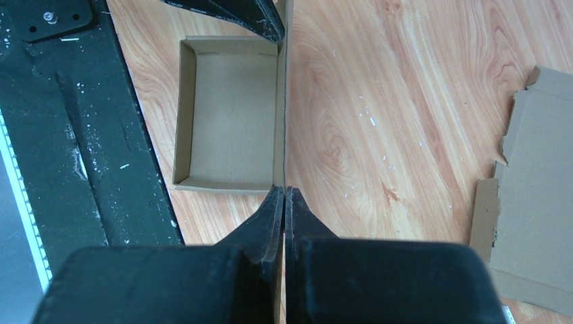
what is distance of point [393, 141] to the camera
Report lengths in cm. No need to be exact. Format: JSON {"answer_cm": 29}
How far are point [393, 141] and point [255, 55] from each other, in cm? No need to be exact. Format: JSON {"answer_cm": 16}
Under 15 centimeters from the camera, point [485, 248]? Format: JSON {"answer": false}
